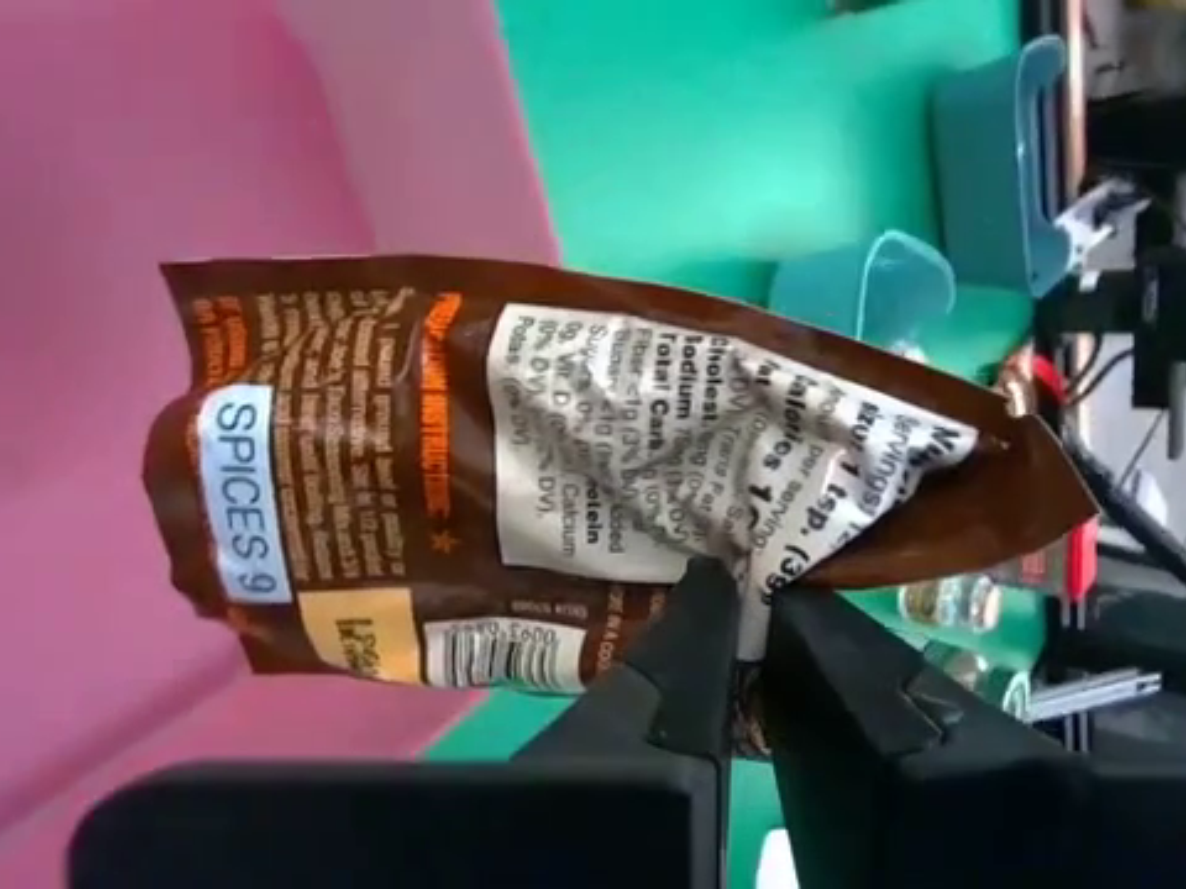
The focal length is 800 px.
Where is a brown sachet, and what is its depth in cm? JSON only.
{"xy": [465, 435], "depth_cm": 10.9}
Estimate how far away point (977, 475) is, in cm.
10.2
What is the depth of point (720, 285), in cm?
37.0
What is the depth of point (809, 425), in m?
0.100
